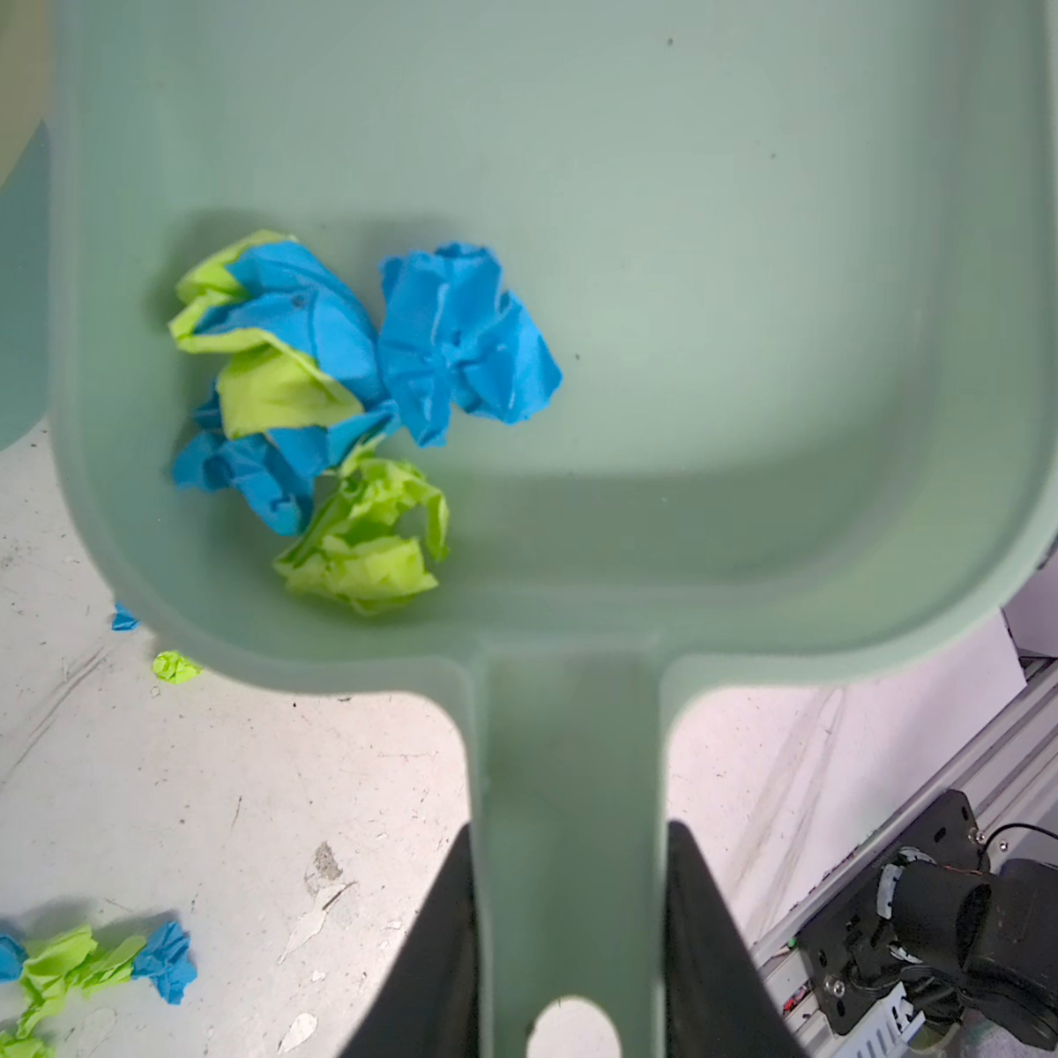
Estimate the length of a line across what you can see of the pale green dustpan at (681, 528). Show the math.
Real size ≈ 12.9 cm
Endpoints: (80, 528), (1055, 528)
Apparent size = 1055 − 80 = 975 px
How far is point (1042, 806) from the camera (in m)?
0.548
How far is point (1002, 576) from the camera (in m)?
0.078
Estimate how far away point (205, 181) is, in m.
0.103
